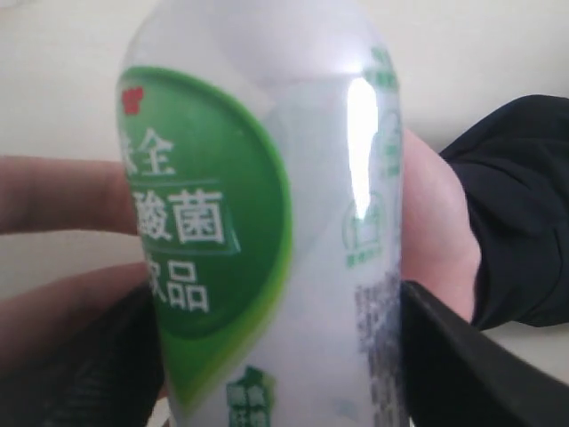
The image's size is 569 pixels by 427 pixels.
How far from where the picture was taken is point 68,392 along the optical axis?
66 mm

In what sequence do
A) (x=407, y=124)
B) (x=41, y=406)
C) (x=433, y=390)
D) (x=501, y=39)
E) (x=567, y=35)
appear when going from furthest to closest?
1. (x=567, y=35)
2. (x=501, y=39)
3. (x=407, y=124)
4. (x=433, y=390)
5. (x=41, y=406)

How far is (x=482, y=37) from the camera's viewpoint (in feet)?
1.20

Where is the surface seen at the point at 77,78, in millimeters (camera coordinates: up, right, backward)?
(51, -91, -195)

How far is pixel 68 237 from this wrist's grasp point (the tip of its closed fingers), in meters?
0.11

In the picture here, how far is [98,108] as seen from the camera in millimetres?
198

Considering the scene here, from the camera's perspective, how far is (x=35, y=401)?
0.205 feet

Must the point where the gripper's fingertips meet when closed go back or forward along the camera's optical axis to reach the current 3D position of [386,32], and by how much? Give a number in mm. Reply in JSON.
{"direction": "forward", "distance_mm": 186}

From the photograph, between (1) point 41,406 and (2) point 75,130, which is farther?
(2) point 75,130

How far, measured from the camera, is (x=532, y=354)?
1.075 ft

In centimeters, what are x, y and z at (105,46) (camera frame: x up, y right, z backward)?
(6.8, -8.2, -20.4)

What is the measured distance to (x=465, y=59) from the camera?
0.35 metres

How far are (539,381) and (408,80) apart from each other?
0.870ft

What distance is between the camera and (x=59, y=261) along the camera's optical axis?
0.591 feet

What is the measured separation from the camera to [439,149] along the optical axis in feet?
1.03

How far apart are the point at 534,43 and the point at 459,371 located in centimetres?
41.8

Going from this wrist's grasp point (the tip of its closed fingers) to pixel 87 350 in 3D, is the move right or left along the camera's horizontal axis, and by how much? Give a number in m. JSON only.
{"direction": "left", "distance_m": 0.037}

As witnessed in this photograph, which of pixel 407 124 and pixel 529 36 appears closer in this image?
pixel 407 124

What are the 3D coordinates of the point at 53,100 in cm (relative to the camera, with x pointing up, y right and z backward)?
(4.0, -9.8, -18.9)

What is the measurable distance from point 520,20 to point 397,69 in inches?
7.06

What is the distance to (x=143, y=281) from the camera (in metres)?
0.11

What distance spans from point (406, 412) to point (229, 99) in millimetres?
83

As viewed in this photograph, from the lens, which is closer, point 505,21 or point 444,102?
point 444,102

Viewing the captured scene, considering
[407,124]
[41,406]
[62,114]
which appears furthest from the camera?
[407,124]

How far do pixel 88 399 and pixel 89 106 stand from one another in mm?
155

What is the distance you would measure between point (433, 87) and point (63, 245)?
264 mm

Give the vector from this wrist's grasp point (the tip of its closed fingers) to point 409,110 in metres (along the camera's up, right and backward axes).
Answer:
(0.089, 0.086, -0.185)
